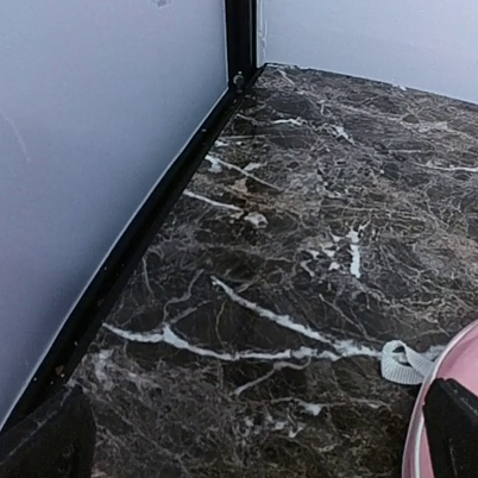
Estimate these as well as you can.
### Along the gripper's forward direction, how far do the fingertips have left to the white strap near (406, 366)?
8.1 centimeters

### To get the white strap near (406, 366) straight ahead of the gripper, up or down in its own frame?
down

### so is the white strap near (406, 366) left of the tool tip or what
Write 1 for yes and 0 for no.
0

